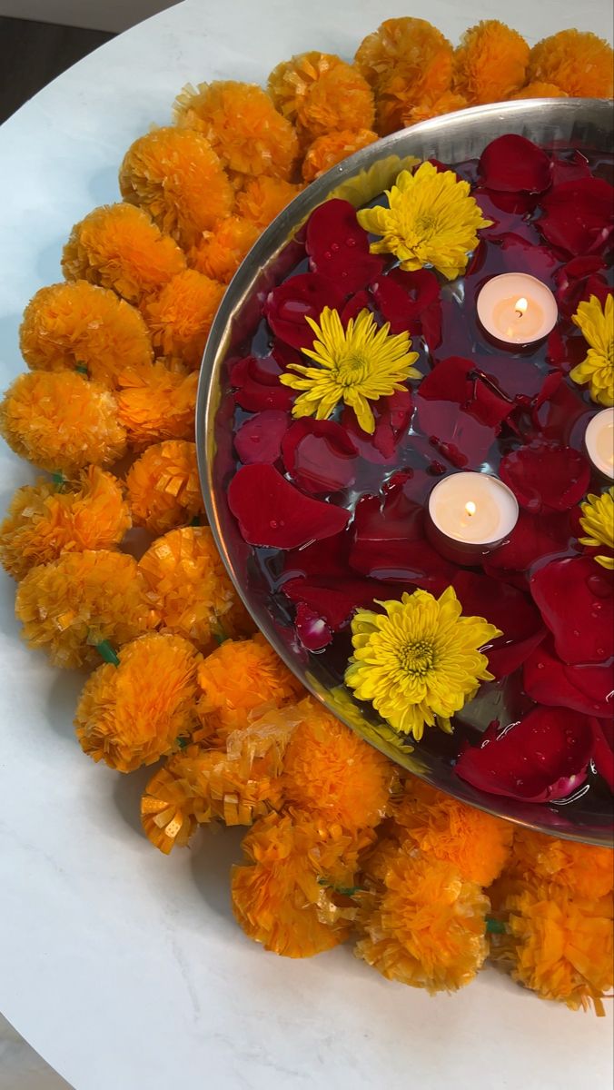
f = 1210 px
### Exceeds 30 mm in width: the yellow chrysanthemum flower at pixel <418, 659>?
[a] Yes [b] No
a

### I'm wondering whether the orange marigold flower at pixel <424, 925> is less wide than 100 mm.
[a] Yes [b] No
a

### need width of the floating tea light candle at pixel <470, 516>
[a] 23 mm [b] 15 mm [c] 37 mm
c

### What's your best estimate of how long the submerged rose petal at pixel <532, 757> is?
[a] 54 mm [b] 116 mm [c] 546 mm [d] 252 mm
a

